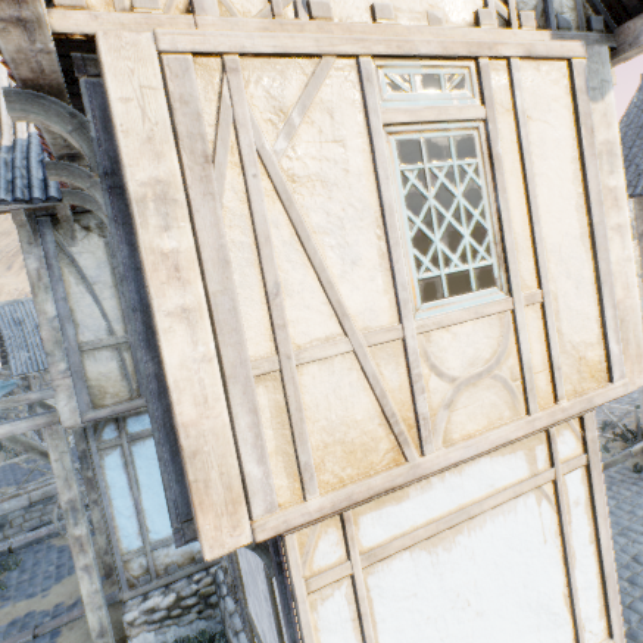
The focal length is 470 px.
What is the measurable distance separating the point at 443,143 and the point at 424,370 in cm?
163

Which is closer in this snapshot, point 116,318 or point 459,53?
point 459,53

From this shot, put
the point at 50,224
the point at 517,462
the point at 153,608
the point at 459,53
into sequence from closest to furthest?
the point at 459,53 → the point at 517,462 → the point at 50,224 → the point at 153,608

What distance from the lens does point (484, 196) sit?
3.49 metres

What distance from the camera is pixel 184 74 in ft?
8.55

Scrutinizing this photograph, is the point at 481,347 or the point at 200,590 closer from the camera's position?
the point at 481,347

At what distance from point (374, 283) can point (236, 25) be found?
5.92ft

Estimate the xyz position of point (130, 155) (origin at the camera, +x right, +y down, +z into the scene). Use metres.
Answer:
(-1.04, -0.91, 2.56)

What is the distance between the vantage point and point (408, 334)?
3.24 metres

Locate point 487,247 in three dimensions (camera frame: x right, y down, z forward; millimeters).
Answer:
(1258, -559, 3519)

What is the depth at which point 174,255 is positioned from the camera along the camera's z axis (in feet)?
8.76

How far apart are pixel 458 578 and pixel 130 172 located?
3746 millimetres

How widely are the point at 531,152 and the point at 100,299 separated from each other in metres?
5.73

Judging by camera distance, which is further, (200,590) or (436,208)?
(200,590)

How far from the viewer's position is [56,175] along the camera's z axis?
4.31 metres

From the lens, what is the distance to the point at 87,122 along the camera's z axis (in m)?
2.98

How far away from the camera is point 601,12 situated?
13.0 ft

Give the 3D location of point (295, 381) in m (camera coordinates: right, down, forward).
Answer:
(-0.16, 0.37, 2.94)

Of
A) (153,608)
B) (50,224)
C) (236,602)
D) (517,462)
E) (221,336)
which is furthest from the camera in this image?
(153,608)

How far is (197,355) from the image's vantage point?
274 centimetres

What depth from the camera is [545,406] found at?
3799 millimetres

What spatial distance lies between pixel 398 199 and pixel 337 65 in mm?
948

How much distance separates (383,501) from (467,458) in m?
0.69
